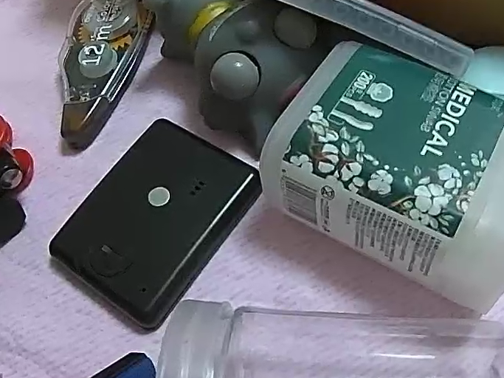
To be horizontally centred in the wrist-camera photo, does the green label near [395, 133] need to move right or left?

left

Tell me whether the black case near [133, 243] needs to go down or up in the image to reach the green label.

up

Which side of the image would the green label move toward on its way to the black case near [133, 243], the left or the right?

left

